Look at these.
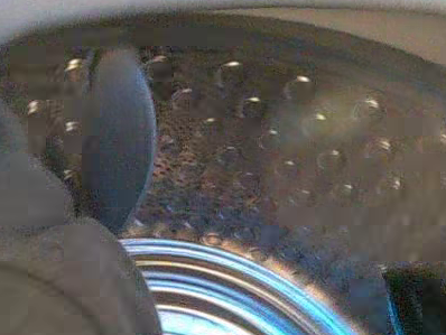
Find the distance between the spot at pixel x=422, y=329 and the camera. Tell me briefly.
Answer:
Around 87 millimeters.
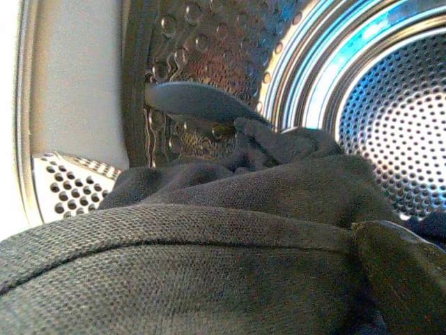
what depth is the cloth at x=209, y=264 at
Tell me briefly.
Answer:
About 61 millimeters from the camera.
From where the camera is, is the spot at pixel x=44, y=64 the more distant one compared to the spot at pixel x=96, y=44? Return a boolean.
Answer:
false
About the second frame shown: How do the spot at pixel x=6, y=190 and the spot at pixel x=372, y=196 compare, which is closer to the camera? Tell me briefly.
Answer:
The spot at pixel x=372, y=196 is closer to the camera.
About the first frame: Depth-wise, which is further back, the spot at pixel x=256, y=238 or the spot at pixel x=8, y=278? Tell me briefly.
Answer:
The spot at pixel x=256, y=238, by depth.
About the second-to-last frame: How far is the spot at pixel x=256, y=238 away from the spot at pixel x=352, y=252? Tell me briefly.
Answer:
Close to 97 millimeters.
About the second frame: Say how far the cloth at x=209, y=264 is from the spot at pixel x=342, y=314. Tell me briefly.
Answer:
Around 47 millimeters, point to point.
